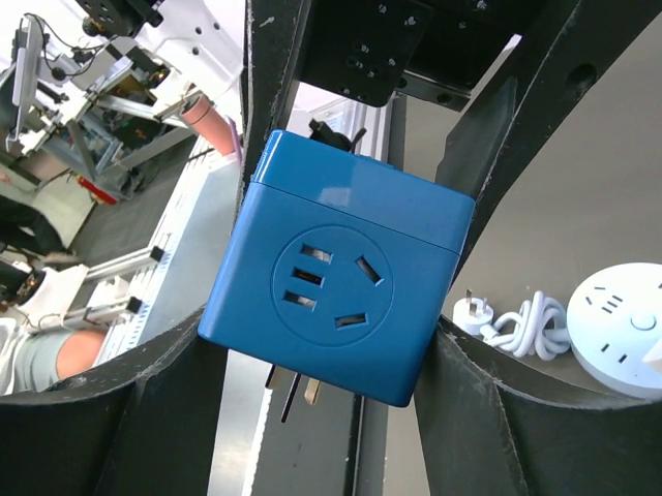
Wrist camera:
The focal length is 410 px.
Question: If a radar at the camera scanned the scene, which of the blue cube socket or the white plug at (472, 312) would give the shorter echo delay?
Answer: the blue cube socket

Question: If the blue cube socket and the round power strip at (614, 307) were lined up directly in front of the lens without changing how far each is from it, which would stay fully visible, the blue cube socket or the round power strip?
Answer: the blue cube socket

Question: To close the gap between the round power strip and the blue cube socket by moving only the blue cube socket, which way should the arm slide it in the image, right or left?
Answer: right

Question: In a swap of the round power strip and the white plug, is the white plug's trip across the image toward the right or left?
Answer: right

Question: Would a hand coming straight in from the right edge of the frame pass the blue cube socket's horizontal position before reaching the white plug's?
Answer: no

